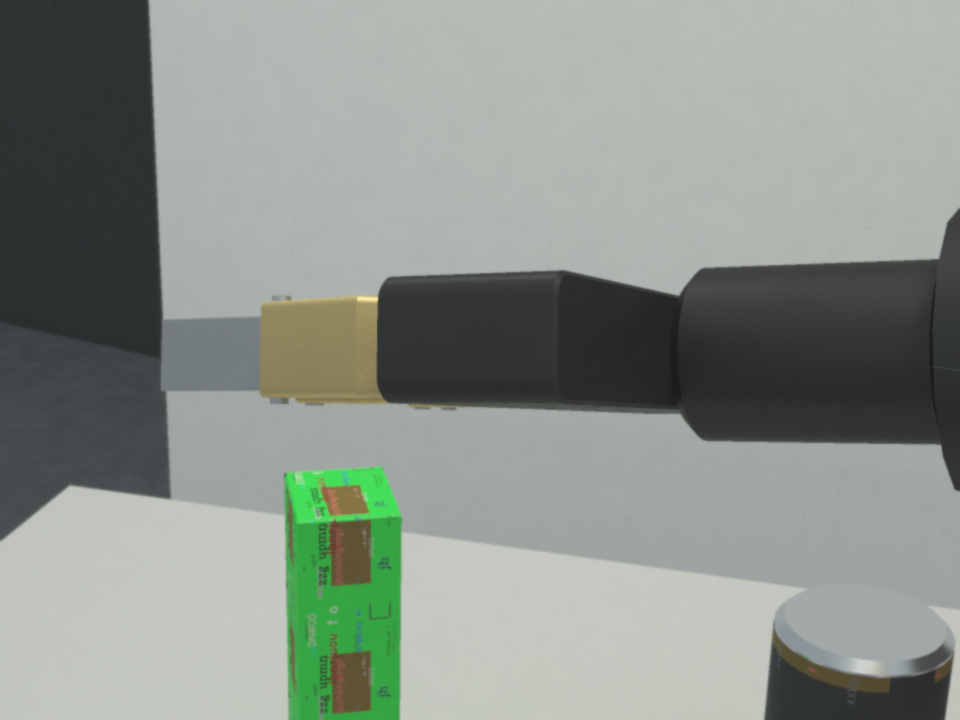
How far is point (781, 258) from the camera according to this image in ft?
3.463

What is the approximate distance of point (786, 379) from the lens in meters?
0.351

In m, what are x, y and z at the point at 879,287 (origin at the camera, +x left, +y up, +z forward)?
(-0.085, 0.015, 0.347)

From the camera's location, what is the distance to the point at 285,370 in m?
0.377

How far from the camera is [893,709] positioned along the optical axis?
0.652 meters

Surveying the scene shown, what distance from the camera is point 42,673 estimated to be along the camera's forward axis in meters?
0.834

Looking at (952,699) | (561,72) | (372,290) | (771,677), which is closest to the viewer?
(771,677)

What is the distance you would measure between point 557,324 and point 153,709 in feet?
1.810

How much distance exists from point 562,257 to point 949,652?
0.489 meters

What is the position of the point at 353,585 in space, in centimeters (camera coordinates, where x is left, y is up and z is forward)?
(4.8, -8.6, 62.0)

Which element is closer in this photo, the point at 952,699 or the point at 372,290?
the point at 952,699

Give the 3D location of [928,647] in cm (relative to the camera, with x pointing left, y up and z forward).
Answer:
(-18.1, -11.6, 66.0)

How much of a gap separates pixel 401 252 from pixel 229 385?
2.361 feet

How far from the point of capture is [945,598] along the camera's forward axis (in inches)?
43.39

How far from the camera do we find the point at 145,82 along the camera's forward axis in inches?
148.78

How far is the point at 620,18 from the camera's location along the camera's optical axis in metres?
1.032

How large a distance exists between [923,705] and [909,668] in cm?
2.0

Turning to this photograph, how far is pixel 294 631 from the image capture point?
63.8 centimetres

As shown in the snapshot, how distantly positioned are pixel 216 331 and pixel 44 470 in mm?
3073

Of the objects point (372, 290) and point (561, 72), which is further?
point (372, 290)

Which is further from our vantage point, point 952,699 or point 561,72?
point 561,72

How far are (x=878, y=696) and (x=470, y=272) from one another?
1.738 ft

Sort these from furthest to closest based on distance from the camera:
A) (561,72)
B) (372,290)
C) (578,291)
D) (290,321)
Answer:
(372,290) > (561,72) > (290,321) > (578,291)
